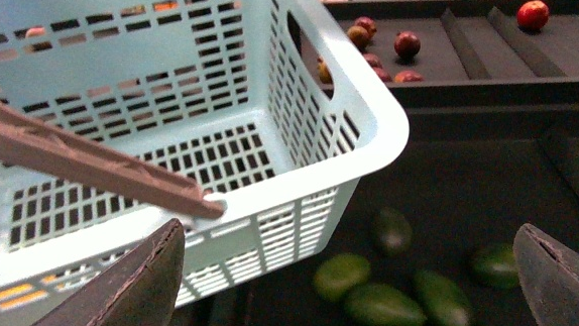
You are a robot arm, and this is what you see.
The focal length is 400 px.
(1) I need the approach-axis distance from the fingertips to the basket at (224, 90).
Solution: 37.2 centimetres
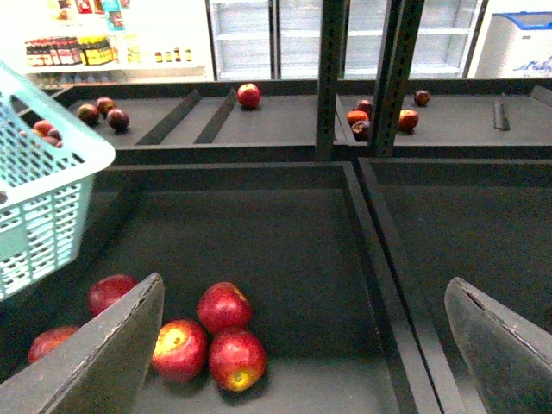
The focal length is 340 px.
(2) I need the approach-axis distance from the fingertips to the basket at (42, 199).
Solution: 26.7 centimetres
